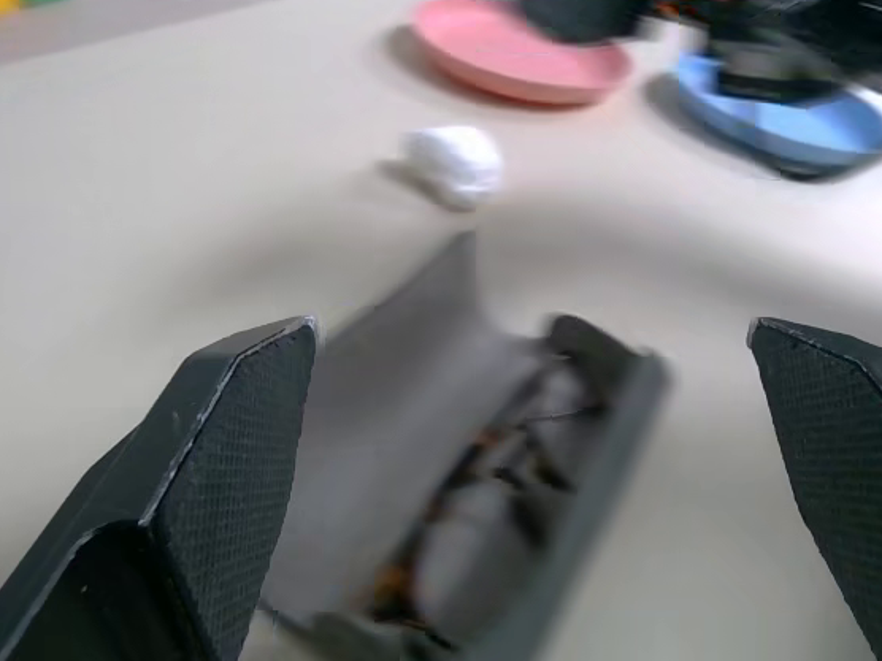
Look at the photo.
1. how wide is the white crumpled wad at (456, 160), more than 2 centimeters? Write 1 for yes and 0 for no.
1
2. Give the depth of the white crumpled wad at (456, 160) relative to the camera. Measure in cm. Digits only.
34.5
